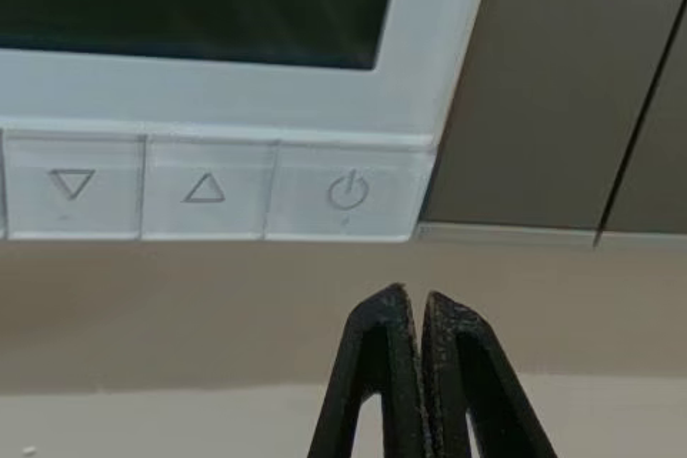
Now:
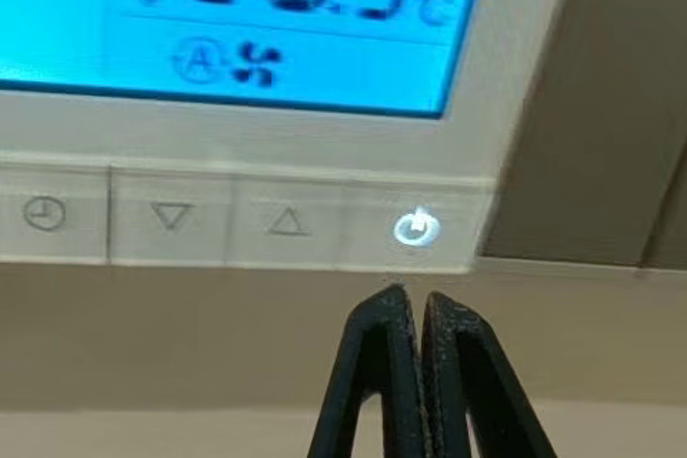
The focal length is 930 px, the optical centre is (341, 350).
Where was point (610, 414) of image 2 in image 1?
[570, 387]
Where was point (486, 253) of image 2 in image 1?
[427, 218]
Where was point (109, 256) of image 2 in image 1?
[5, 229]
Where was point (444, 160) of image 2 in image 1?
[377, 117]
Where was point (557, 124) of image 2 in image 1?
[503, 76]
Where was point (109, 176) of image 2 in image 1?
out of view
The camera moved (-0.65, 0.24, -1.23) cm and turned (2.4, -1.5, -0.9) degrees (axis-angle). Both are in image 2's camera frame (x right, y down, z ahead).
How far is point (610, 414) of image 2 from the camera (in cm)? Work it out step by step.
Match in image 1: (570, 387)
Lens distortion: small
Without the rotation = (570, 387) rotated by (-2.4, 1.5, 0.9) degrees = (596, 430)
Shift in y = 430 - 414 = 16 px
Pixels from centre = 430 - 350 = 80 px
Depth = (focal length × move down - pixels from centre × move ahead) / shift = (930 × 0.24 - 80 × (-1.23)) / 16 = (223.2 - (-98.4)) / 16 = 321.6 / 16 = 20.1 cm
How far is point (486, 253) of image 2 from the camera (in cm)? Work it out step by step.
Match in image 1: (427, 218)
Lens distortion: small
Without the rotation = (427, 218) rotated by (-2.4, 1.5, 0.9) degrees = (453, 259)
Shift in x = 453 - 486 = -33 px
Pixels from centre = 453 - 341 = 112 px
Depth = (focal length × move right - pixels from centre × move ahead) / shift = (930 × (-0.65) - 112 × (-1.23)) / (-33) = (-604.5 - (-137.76)) / (-33) = -466.74 / (-33) = 14.1 cm
